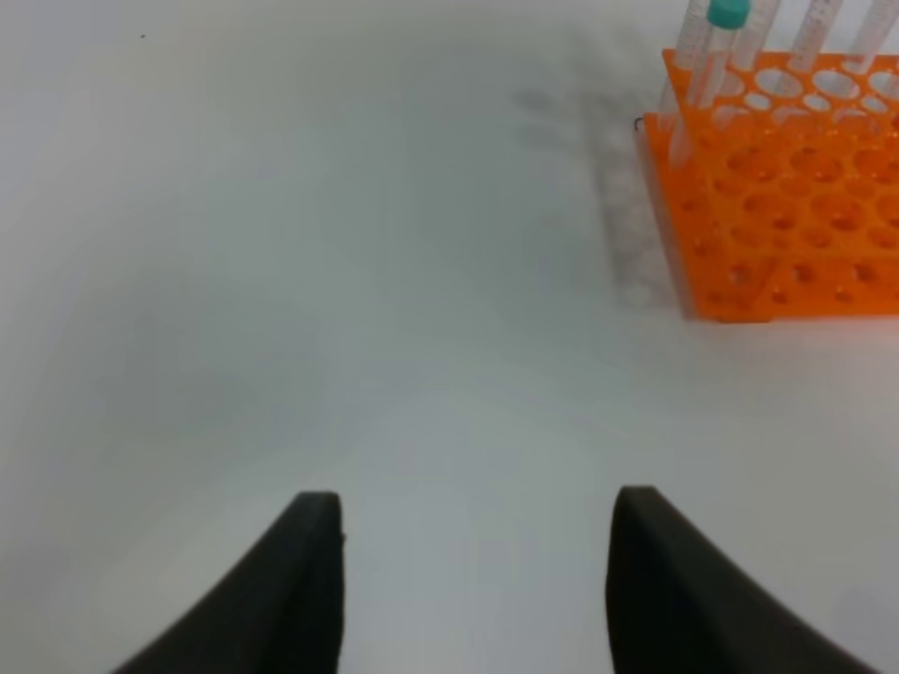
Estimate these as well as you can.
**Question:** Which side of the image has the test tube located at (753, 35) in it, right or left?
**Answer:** Right.

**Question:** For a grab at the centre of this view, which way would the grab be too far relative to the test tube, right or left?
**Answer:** Left.

